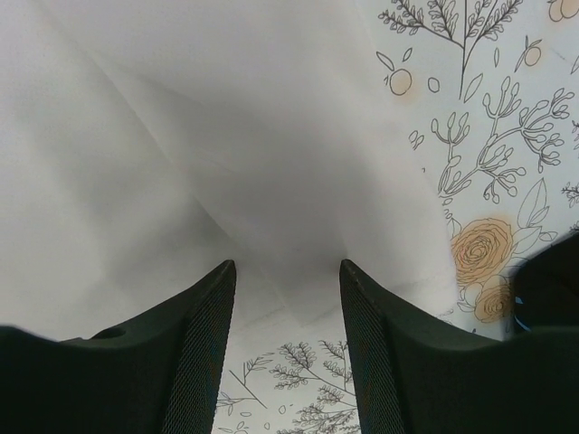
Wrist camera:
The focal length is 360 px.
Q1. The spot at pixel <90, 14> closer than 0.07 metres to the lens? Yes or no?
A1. no

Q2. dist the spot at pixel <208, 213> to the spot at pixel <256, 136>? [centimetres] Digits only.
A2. 3.6

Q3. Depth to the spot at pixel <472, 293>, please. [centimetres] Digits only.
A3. 18.8

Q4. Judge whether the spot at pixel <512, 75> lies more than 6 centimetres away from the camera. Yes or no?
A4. yes

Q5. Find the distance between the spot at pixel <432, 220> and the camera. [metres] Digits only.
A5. 0.162

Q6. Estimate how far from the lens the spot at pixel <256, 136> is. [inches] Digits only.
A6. 5.1

